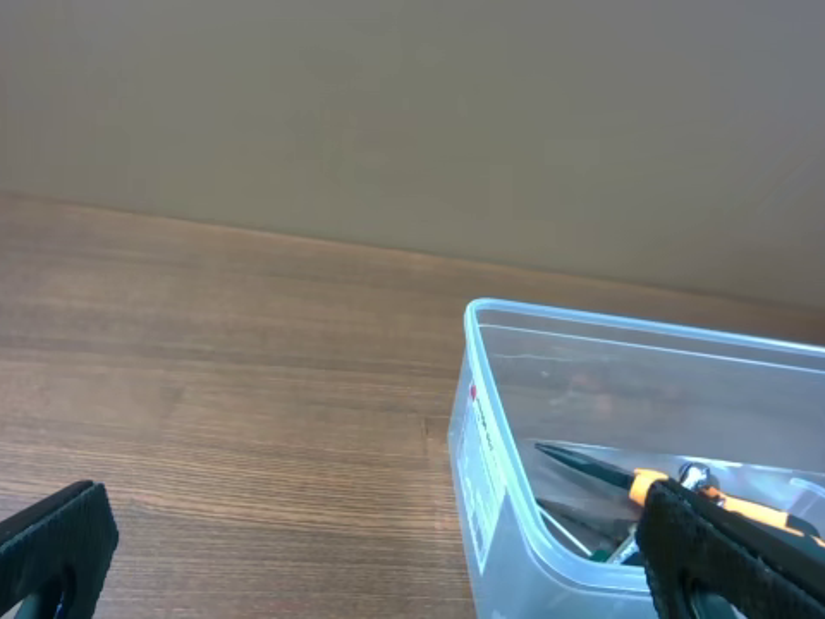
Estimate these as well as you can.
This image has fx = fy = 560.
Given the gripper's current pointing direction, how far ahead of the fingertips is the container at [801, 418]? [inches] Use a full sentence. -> Along the gripper's pointing direction, the container at [801, 418] lies ahead of the fingertips by 9.2 in.
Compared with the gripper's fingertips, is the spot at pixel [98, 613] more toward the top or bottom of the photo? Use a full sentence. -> The spot at pixel [98, 613] is nearer the bottom of the photo than the gripper's fingertips.
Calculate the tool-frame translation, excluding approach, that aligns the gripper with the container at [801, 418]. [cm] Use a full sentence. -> The sideways and vertical offset from the gripper's axis to the container at [801, 418] is 28.4 cm right and 15.7 cm down.
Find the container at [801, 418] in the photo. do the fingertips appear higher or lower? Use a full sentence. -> In the photo, the fingertips appear lower than the container at [801, 418].
